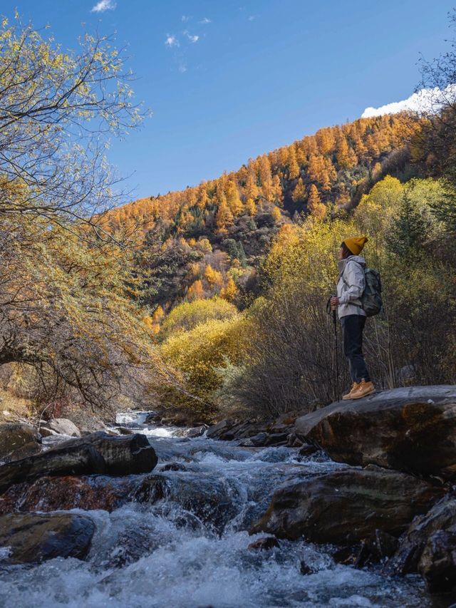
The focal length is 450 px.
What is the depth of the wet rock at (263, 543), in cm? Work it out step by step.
Edges: (248, 546), (278, 541)
Physical size: about 29.1 cm
Apparent size = sqrt((278 - 248)^2 + (546 - 541)^2) = 30 px
Distance = focal length * physical size / apparent size = 450 * 29.1 / 30 = 436.5 cm
